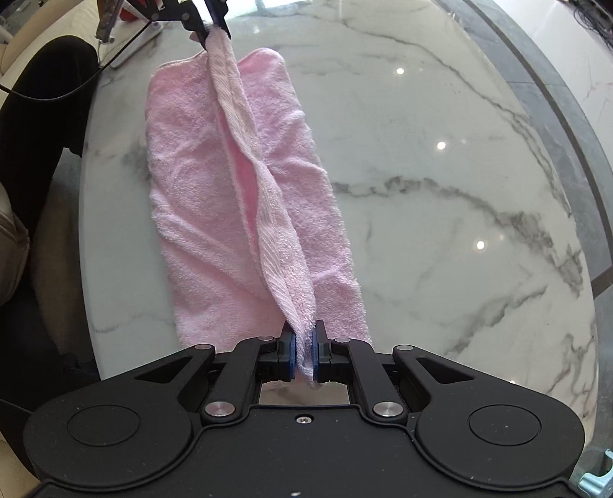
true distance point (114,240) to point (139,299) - 0.083 m
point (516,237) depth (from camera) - 0.237 m
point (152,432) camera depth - 0.045 m
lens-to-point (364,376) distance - 0.070 m
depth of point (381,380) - 0.068 m
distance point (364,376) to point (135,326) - 0.283 m
